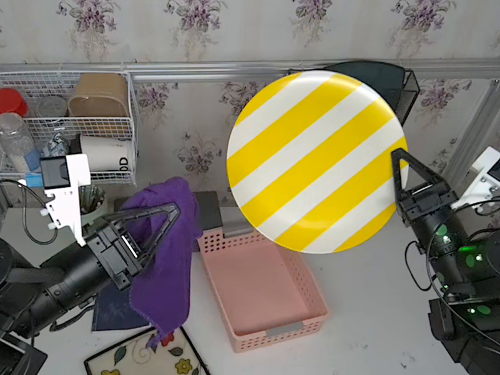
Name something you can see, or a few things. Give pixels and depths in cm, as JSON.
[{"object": "purple cloth", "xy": [171, 268], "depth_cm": 50.7}, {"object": "yellow striped round plate", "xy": [311, 158], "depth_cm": 63.8}, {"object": "white cylindrical can", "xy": [113, 155], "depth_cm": 94.8}, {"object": "clear plastic bottle", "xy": [10, 137], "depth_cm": 86.5}, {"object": "brown paper box", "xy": [97, 95], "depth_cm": 89.5}, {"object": "pink plastic basket", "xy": [268, 295], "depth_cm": 103.2}]
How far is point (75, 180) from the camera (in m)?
0.447
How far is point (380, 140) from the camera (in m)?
0.636
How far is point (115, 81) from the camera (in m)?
0.937
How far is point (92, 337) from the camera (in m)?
0.985
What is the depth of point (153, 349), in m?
0.938
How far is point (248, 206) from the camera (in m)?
0.626
